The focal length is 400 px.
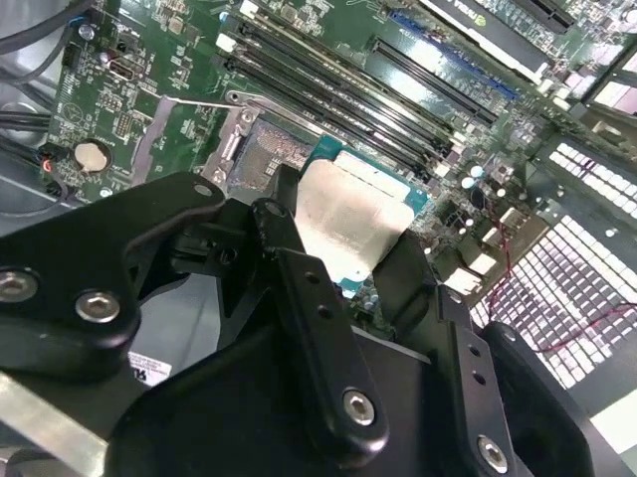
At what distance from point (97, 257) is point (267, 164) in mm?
199

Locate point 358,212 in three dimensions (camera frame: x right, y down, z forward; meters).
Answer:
(0.015, -0.008, 0.142)

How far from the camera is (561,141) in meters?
0.25

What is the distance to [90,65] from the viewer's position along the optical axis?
0.763 feet

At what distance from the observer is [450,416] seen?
0.08 meters

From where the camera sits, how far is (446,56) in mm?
232

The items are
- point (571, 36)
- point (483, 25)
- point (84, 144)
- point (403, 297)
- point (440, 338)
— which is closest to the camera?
point (440, 338)

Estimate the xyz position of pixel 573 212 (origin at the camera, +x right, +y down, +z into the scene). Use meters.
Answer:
(0.158, -0.014, 0.240)

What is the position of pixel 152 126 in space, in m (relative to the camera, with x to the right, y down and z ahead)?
(-0.081, -0.054, 0.193)

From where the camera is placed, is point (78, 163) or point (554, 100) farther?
point (78, 163)

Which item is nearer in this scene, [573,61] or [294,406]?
[294,406]

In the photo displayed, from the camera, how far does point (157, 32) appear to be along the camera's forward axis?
22.4 cm

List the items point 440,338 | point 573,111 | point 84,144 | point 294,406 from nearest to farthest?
point 294,406 < point 440,338 < point 573,111 < point 84,144

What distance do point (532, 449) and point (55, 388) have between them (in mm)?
101

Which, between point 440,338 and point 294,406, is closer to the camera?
point 294,406

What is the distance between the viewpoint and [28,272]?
0.06 meters

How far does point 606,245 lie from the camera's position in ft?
0.69

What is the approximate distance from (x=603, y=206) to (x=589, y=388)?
9.1 cm

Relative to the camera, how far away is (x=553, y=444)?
0.296ft

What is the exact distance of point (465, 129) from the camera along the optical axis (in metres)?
0.25

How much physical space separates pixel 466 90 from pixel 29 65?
0.27 metres

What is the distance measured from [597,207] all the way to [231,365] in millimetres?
223

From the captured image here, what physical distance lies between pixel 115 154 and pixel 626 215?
29.5 centimetres
